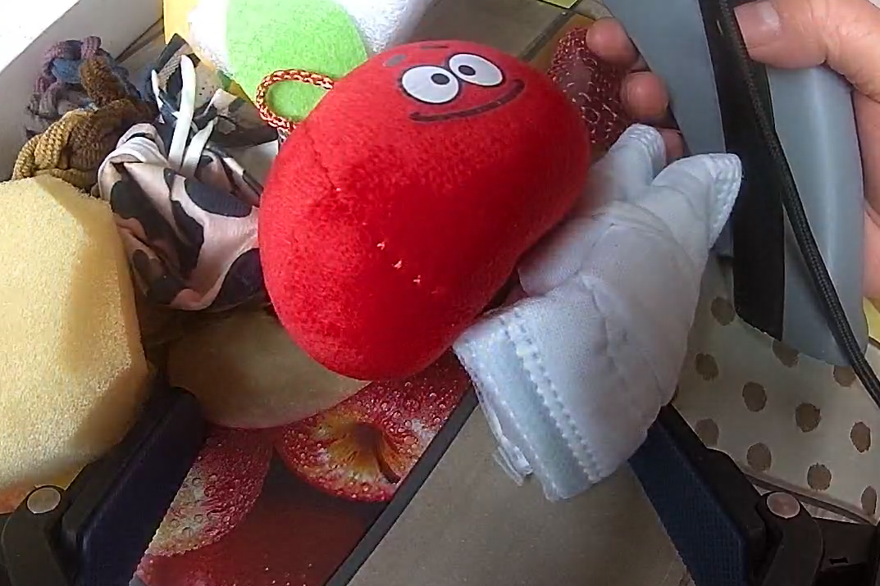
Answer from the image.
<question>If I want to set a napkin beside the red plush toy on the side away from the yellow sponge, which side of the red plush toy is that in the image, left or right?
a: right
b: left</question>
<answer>a</answer>
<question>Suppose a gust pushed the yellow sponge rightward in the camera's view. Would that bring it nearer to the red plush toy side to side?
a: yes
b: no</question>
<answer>a</answer>
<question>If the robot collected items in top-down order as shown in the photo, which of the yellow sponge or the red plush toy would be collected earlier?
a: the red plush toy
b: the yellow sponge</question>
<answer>a</answer>
